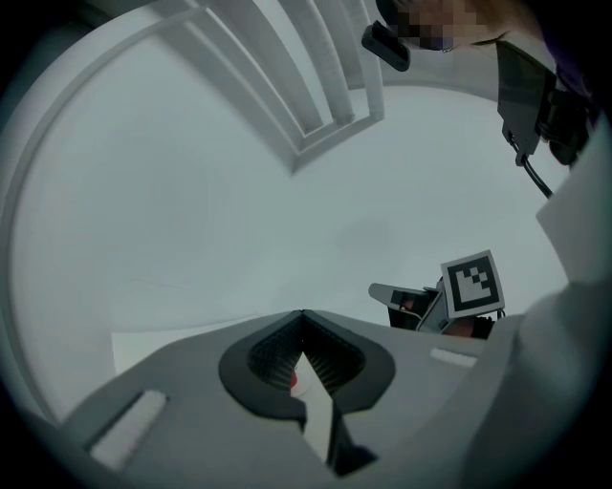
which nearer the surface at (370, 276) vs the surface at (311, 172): The surface at (370, 276)
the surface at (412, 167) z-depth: 524 millimetres
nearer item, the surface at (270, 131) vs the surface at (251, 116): The surface at (251, 116)
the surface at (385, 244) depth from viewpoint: 543 millimetres
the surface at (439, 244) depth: 438 millimetres
